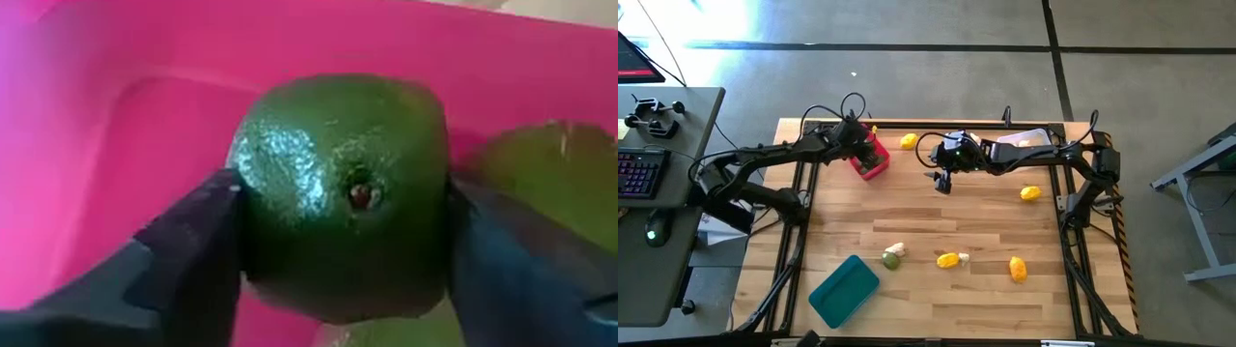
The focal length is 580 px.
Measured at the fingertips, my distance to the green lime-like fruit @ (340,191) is 2.0 cm.
